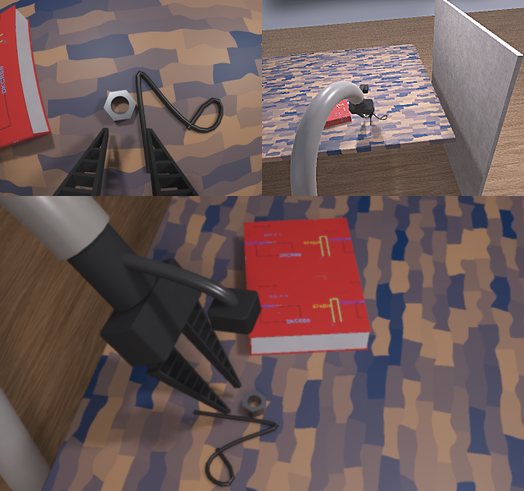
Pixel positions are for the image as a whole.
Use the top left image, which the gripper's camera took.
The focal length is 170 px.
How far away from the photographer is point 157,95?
15.9 centimetres

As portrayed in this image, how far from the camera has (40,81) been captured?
0.164 m

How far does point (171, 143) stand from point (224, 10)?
179 millimetres

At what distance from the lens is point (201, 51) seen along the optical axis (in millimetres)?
167

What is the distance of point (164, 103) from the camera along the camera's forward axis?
0.515 ft

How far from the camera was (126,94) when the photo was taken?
14.8 centimetres

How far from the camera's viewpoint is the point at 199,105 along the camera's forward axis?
6.32 inches

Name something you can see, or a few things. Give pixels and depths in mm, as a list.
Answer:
- book (2,86): 128 mm
- nut (111,98): 148 mm

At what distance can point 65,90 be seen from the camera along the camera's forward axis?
0.533 feet

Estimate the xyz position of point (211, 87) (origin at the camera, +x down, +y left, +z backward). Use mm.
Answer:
(-10, -85, -163)

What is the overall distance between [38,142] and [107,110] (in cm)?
8.7

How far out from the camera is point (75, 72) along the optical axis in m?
0.165

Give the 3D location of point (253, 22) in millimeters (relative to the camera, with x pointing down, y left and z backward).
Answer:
(-103, -172, -172)

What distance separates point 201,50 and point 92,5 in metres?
0.136
